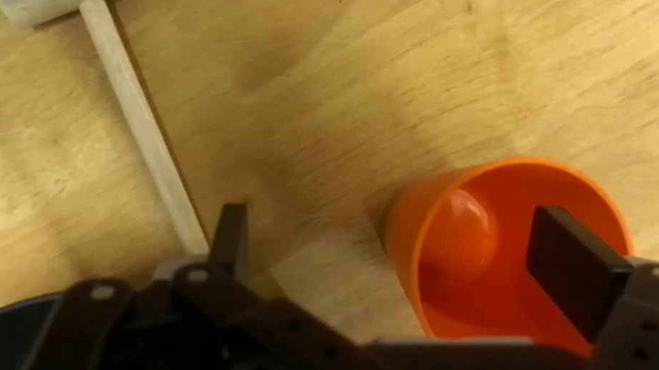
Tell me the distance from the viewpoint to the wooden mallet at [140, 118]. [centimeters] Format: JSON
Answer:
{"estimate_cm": 22.9}
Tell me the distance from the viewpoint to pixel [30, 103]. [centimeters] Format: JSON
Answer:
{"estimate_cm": 23.5}
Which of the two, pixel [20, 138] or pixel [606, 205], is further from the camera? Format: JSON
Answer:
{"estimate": "pixel [20, 138]"}
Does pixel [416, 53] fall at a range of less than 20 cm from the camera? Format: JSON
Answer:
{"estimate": false}
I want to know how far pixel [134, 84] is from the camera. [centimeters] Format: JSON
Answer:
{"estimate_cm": 22.7}
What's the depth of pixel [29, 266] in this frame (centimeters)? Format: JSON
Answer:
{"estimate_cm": 24.0}
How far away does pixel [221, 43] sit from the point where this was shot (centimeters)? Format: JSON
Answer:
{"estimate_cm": 24.4}
